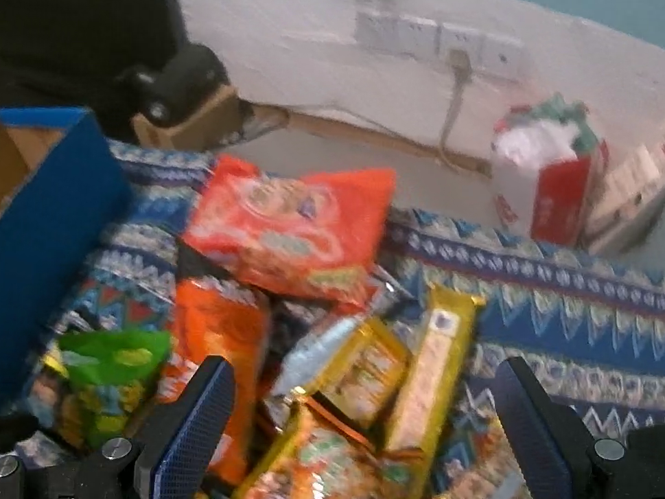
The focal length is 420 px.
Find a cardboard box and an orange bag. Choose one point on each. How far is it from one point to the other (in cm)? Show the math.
Cardboard box: pixel (5, 250), depth ≈ 26.4 cm
Orange bag: pixel (302, 237), depth ≈ 29.4 cm
Offset in the image plane ≈ 26.4 cm
Depth offset = 29.4 - 26.4 = 3.0 cm
Total distance = sqrt(offset in the image plane^2 + depth offset^2) = sqrt(26.4^2 + 3.0^2) = 26.6 cm
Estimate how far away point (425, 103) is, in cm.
86.8
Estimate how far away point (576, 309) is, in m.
0.31
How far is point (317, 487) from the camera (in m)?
0.18
